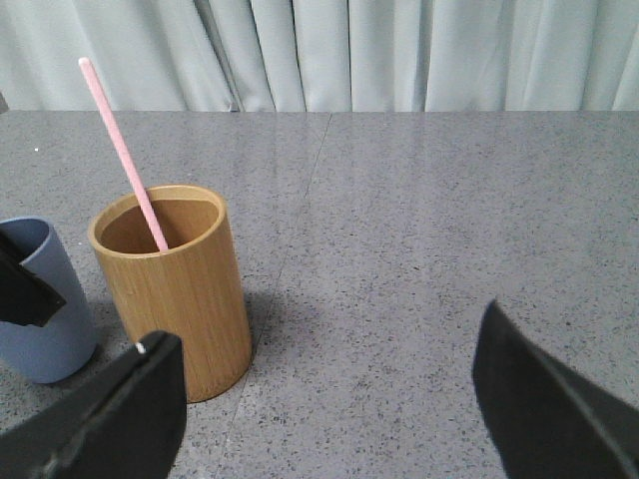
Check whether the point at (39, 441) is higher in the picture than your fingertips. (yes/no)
No.
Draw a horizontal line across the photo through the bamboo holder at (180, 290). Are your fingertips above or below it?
Below.
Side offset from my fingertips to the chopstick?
Left 0.129 meters.
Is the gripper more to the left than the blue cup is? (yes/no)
No.
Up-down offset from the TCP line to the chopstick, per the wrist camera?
Up 0.005 meters.
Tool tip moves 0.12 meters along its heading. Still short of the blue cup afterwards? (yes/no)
Yes.
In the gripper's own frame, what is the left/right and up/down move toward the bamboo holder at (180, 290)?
Left 0.084 meters and down 0.065 meters.
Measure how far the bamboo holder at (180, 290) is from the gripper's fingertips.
0.191 meters.
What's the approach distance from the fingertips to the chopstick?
0.215 meters.
